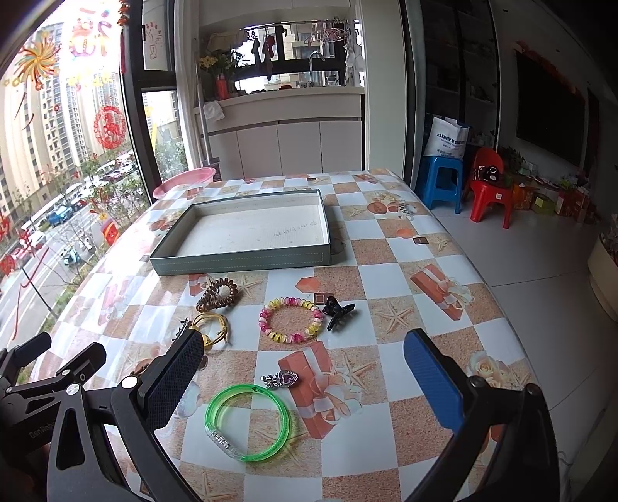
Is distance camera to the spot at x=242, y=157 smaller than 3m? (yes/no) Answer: yes
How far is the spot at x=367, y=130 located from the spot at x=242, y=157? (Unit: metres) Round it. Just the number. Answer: 0.9
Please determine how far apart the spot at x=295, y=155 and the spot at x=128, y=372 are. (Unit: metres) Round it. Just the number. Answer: 1.6
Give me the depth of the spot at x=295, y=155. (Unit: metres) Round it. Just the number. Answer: 1.6
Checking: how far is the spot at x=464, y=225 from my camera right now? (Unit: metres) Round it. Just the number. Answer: 1.4
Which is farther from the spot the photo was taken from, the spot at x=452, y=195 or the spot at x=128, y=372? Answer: spot at x=452, y=195
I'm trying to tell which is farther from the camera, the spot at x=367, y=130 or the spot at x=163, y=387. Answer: spot at x=367, y=130
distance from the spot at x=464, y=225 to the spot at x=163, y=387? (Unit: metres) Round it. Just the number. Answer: 1.9
